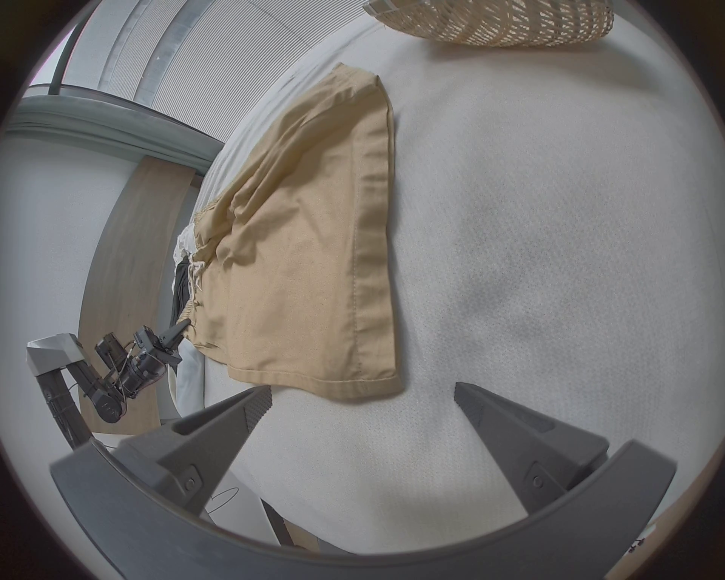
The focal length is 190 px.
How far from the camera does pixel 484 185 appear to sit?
0.083 metres

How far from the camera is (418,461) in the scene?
8.3cm

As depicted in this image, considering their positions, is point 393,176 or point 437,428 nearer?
point 437,428

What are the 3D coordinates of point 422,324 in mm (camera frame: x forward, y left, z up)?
(97, -31, -17)

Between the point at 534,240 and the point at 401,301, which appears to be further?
the point at 401,301

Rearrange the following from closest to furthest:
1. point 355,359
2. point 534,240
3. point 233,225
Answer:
point 534,240, point 355,359, point 233,225

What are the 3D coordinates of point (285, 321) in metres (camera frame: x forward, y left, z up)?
(0.158, 0.065, -0.026)

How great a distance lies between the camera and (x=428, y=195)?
103 mm

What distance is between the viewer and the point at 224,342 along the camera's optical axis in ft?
0.814

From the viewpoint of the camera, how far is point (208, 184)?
733mm

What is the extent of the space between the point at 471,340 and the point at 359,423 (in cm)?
8.5

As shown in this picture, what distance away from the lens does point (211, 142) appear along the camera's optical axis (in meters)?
0.815

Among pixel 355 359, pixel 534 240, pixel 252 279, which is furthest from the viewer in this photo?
pixel 252 279

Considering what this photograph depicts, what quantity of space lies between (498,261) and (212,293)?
1.201 feet

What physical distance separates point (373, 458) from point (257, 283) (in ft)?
0.636

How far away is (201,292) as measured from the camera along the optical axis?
0.288 meters

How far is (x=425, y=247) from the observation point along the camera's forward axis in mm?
102

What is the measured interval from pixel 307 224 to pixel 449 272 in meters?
0.132

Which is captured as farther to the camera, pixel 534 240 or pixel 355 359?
pixel 355 359

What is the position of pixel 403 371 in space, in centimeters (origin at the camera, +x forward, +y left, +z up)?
(9.9, -2.2, -4.3)

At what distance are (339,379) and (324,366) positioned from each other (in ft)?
0.043

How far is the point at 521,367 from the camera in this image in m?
0.066

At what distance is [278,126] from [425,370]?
1.075 feet
